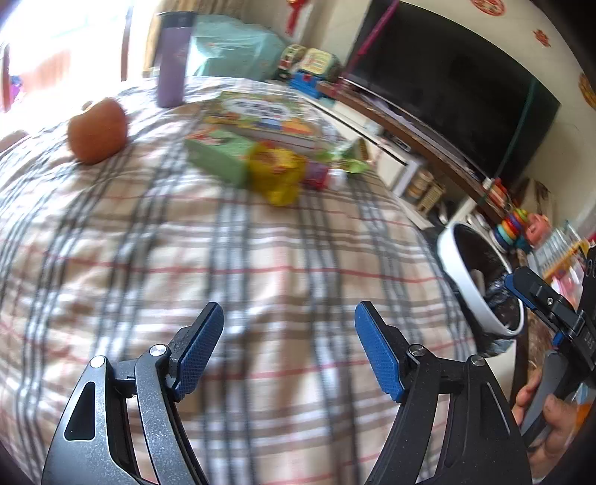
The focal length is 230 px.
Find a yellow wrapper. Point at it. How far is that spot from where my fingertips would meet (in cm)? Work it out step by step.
Where the fingertips would meet: pixel (286, 305), depth ≈ 13.1 cm
Yellow wrapper: pixel (276, 171), depth ≈ 20.2 cm
Forward = object depth − fingertip depth = 20.2 − 13.1 = 7.1 cm
Right of the fingertips ≈ -0.9 cm
Down from the fingertips ≈ -10.2 cm
Distance = √(forward² + right² + down²) = √(7.1² + (-0.9)² + (-10.2)²) = 12.5 cm
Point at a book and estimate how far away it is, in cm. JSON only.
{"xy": [282, 120], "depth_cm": 31.9}
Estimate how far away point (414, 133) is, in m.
0.942
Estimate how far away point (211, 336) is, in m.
0.099
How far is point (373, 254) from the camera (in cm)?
21.4
